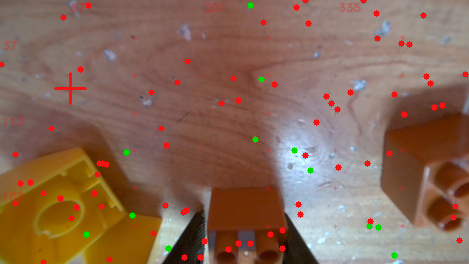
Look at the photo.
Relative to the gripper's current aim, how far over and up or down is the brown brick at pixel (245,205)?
Adjust 0 cm right and 2 cm up.
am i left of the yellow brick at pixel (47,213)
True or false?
false
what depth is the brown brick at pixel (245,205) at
Roughly 8 cm from the viewpoint.
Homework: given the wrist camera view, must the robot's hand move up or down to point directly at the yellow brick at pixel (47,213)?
Nudge it up.
